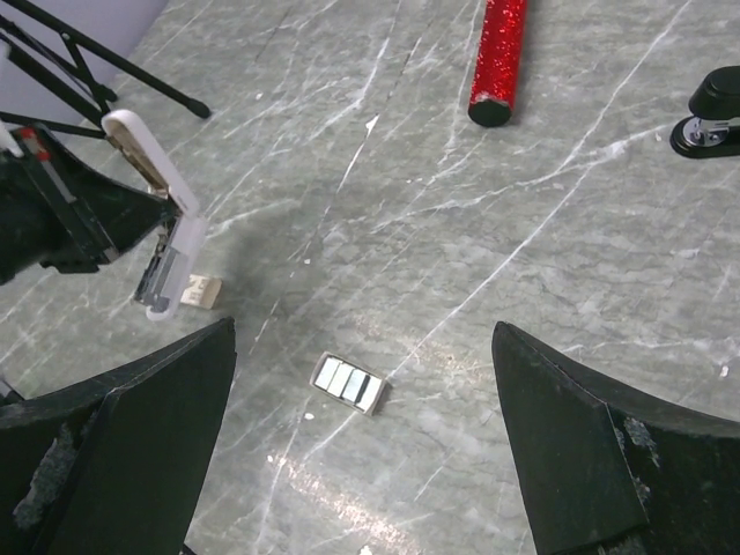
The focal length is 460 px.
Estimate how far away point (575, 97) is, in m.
0.401
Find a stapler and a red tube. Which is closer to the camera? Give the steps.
Stapler: at (708, 133), depth ≈ 33.4 cm
Red tube: at (500, 52), depth ≈ 40.6 cm
Depths: 33.4 < 40.6
Answer: stapler
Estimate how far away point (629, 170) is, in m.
0.357
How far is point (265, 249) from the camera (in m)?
0.457
